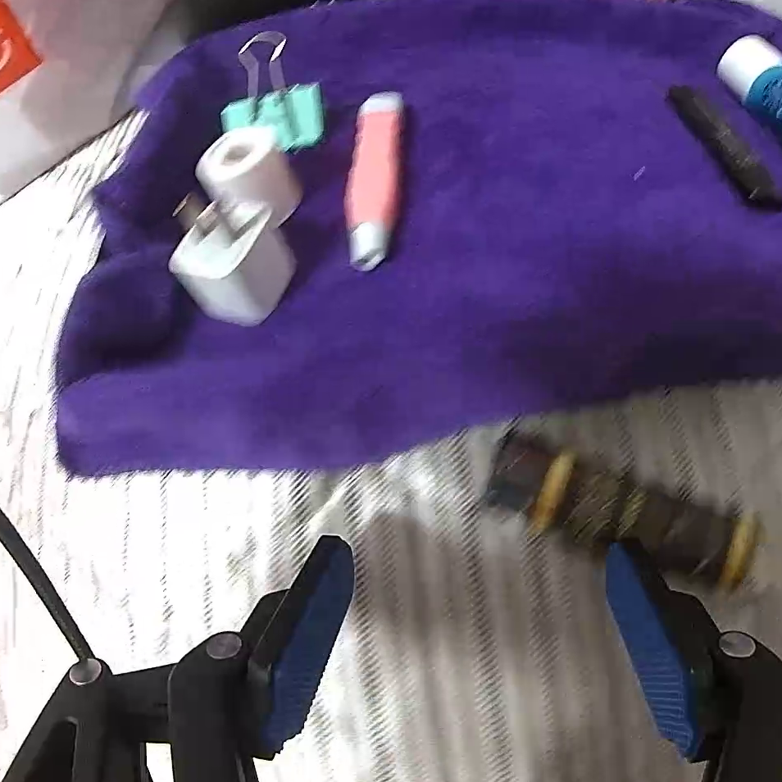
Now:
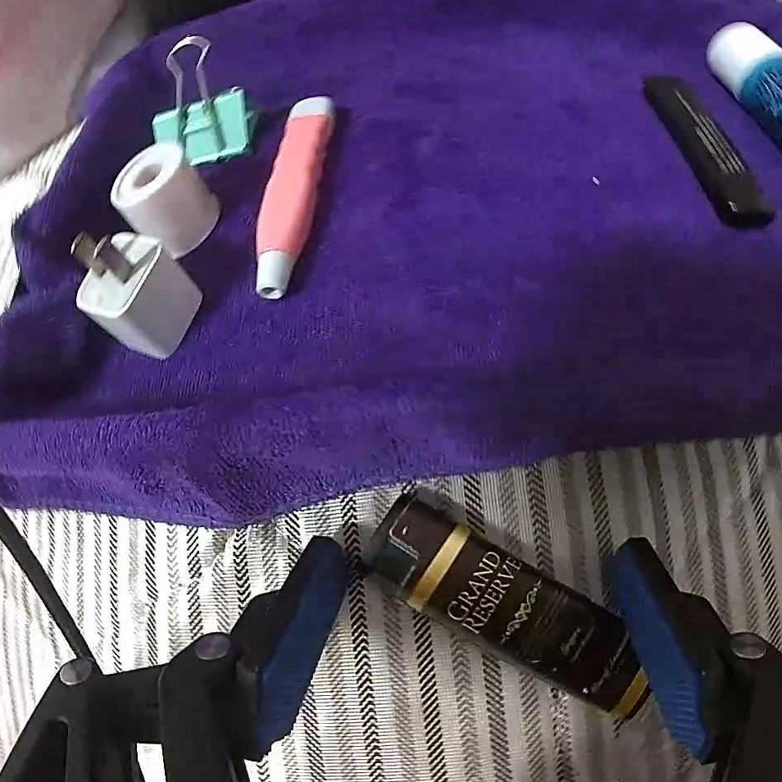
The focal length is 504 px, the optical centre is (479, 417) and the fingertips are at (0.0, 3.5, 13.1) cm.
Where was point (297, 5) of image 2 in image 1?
[342, 14]
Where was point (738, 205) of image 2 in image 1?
[754, 193]
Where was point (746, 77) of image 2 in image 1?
[752, 85]
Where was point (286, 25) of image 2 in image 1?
[333, 32]
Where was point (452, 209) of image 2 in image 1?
[515, 196]
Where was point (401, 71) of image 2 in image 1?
[451, 77]
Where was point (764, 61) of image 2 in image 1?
[769, 71]
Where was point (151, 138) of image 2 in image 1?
[221, 126]
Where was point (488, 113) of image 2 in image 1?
[534, 115]
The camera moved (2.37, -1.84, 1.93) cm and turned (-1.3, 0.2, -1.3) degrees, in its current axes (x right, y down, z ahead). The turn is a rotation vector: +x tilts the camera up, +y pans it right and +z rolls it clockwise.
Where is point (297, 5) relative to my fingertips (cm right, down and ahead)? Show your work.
Match in image 1: (342, 14)
Lens distortion: too large to triangulate
Estimated depth ≈ 15.8 cm
Right of the camera ≈ -8.2 cm
Down from the camera ≈ -18.5 cm
From the fingertips = (right, down, depth) − fingertips = (-8.2, -18.5, 15.8) − (0.0, 3.5, 13.1) = (-8.2, -22.0, 2.7) cm
Between the fingers? no
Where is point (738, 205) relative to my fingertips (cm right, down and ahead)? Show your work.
Match in image 1: (754, 193)
Lens distortion: too large to triangulate
Estimated depth ≈ 14.2 cm
Right of the camera ≈ 8.7 cm
Down from the camera ≈ -7.1 cm
From the fingertips = (right, down, depth) − fingertips = (8.7, -7.1, 14.2) − (0.0, 3.5, 13.1) = (8.7, -10.6, 1.1) cm
Between the fingers? no
